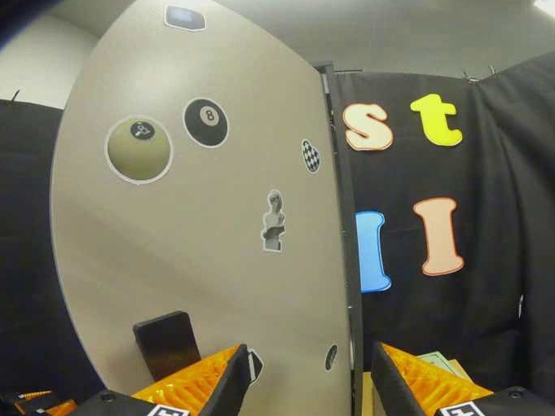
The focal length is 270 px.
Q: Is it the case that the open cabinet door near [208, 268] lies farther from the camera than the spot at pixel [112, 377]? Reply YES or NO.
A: YES
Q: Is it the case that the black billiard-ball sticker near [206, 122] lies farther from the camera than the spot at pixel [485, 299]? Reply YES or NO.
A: NO
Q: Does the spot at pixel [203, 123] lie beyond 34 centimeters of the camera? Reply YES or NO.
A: NO
